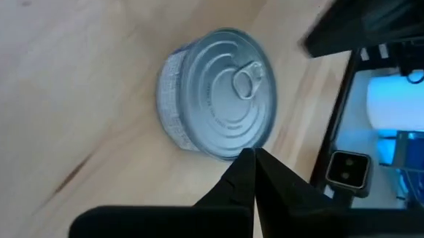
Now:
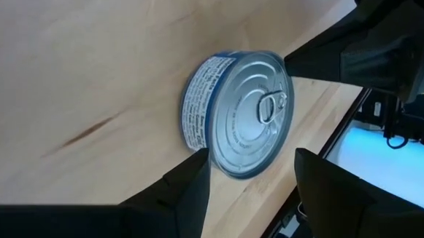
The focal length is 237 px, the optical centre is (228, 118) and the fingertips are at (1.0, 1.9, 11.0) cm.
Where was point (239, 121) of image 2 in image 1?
[217, 107]
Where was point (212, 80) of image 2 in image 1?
[172, 80]
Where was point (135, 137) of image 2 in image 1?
[125, 162]
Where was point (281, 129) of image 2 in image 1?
[269, 96]
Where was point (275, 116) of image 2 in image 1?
[256, 87]
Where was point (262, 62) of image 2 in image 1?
[219, 41]
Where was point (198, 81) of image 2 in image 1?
[163, 85]
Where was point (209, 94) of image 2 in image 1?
[173, 93]
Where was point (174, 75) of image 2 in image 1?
[141, 91]
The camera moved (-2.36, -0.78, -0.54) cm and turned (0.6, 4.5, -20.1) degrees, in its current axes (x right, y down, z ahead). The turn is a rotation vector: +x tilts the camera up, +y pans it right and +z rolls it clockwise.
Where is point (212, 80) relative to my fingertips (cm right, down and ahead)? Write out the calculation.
In image 1: (172, 80)
Lens distortion: small
With the camera's turn undone = (172, 80) rotated by (-0.6, -4.5, 20.1) degrees = (169, 61)
Shift in x = 169 − 212 = -43 px
Pixels from centre = 169 − 228 = -59 px
Depth = (focal length × move right − pixels from centre × move ahead) / shift = (237 × (-2.36) − (-59) × (-0.54)) / (-43) = (-559.32 − 31.86) / (-43) = -591.18 / (-43) = 13.7 cm
Right of the camera = (x − centre x) × depth / focal length = (212 − 228) × 13.7 / 237 = -0.9 cm
Down from the camera = (y − centre y) × depth / focal length = (80 − 118) × 13.7 / 237 = -2.2 cm
From the fingertips = (right, down, depth) − fingertips = (-0.9, -2.2, 13.7) − (1.0, 1.9, 11.0) = (-1.9, -4.1, 2.7) cm
Between the fingers? no
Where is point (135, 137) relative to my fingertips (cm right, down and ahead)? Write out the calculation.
In image 1: (125, 162)
Lens distortion: small
With the camera's turn undone = (125, 162) rotated by (-0.6, -4.5, 20.1) degrees = (92, 123)
Shift in x = 92 − 135 = -43 px
Pixels from centre = 92 − 228 = -136 px
Depth = (focal length × move right − pixels from centre × move ahead) / shift = (237 × (-2.36) − (-136) × (-0.54)) / (-43) = (-559.32 − 73.44) / (-43) = -632.76 / (-43) = 14.7 cm
Right of the camera = (x − centre x) × depth / focal length = (135 − 228) × 14.7 / 237 = -5.8 cm
Down from the camera = (y − centre y) × depth / focal length = (137 − 118) × 14.7 / 237 = 1.2 cm
From the fingertips = (right, down, depth) − fingertips = (-5.8, 1.2, 14.7) − (1.0, 1.9, 11.0) = (-6.8, -0.7, 3.7) cm
Between the fingers? no
